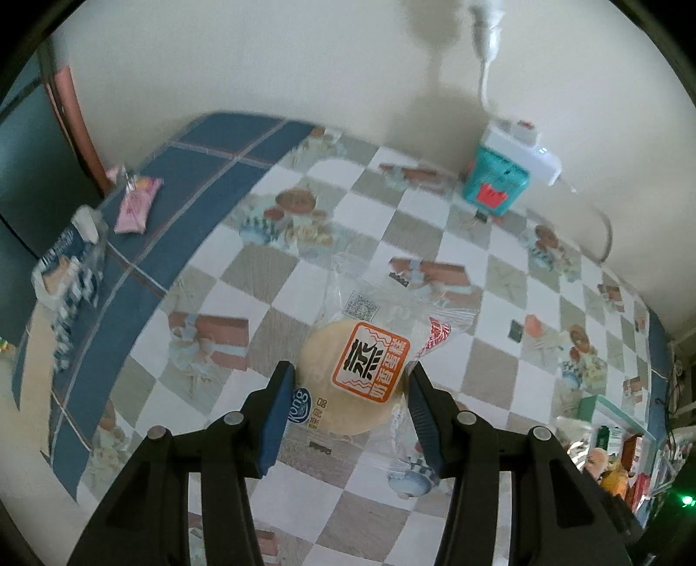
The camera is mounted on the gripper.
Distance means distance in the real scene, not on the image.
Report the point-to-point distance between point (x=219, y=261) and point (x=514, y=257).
14.5 inches

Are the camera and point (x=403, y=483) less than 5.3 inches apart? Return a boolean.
false

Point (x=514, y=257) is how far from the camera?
12.2 inches

